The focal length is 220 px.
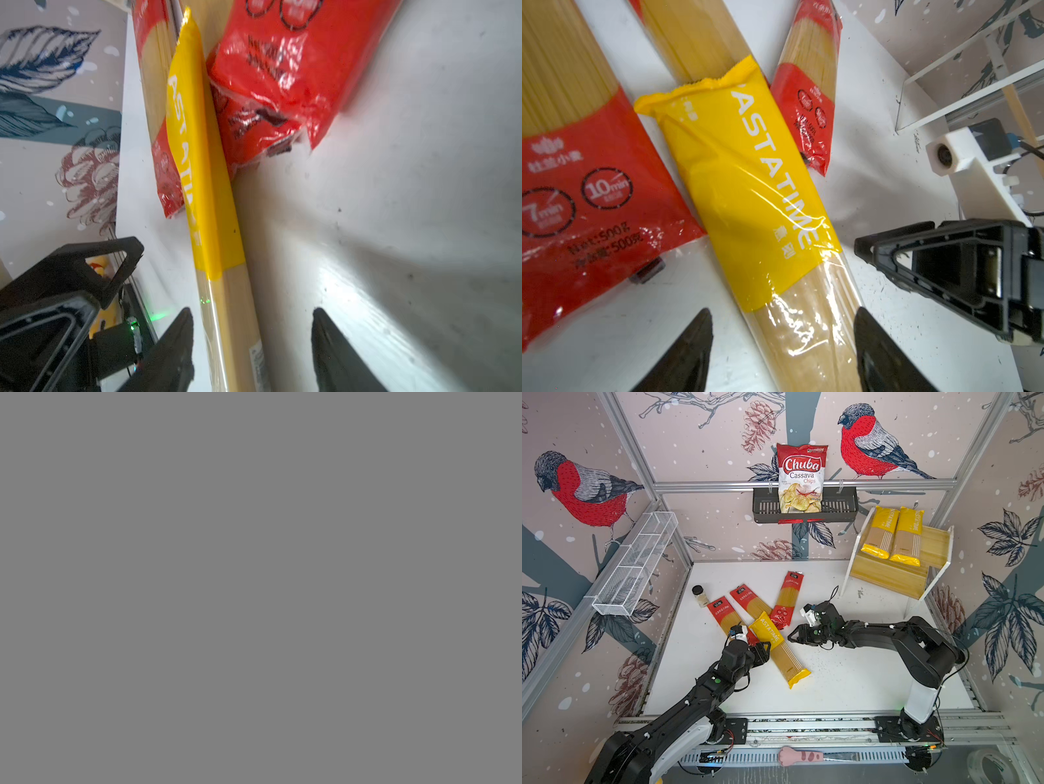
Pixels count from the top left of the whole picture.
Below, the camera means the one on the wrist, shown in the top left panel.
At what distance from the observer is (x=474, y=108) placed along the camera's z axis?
3.16 inches

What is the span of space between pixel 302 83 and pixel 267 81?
0.83 inches

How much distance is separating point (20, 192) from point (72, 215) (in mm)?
101

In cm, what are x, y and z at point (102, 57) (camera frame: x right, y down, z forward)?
(-33.5, -27.4, 44.6)

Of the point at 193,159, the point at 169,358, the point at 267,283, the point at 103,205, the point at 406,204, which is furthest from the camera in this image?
the point at 103,205

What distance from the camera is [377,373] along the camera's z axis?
0.352ft

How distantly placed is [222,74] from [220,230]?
0.089m

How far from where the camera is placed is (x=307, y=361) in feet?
0.444

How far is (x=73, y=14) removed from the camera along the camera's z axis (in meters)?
0.399

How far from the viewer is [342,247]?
0.117 metres

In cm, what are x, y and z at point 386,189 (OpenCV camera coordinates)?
(5.6, -0.3, 10.1)

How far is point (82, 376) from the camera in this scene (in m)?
0.289

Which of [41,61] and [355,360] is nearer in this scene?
[355,360]

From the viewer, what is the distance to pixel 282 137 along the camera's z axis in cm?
12.8

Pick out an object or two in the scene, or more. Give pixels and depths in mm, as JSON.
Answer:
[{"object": "packet", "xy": [232, 323], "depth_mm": 131}]

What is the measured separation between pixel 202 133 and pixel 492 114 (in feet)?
0.425

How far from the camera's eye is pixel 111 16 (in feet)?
1.421

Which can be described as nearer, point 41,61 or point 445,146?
point 445,146
